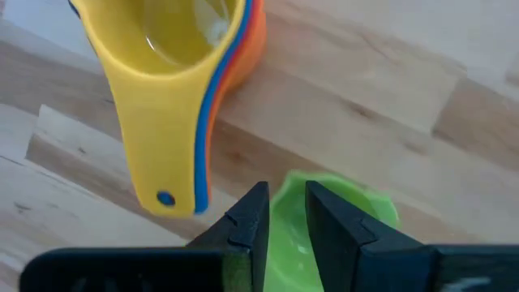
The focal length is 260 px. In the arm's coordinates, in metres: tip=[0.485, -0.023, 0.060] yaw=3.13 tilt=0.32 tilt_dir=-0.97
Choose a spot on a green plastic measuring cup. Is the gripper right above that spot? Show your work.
Green plastic measuring cup: pixel (290, 272)
Going straight down, the gripper lands at: (294, 176)
Offset right in the image ≈ -0.001 m
Offset up in the image ≈ -0.056 m
Image right, in the arm's axes = (cos(yaw), sin(yaw)) = (cos(3.13), sin(3.13)) = (-1.000, 0.012)
Image up, in the arm's axes = (-sin(yaw), cos(yaw)) = (-0.012, -1.000)
Move = offset right × image right + offset up × image up = -0.001 × (-1.000, 0.012) + (-0.056) × (-0.012, -1.000) = (0.002, 0.056) m
New position = tip + move = (0.485, -0.023) + (0.002, 0.056) = (0.487, 0.033) m
Length of the move = √(0.002² + 0.056²) = 0.056 m
Lined up (within 0.02 m)? 0.056 ≥ 0.02, so no
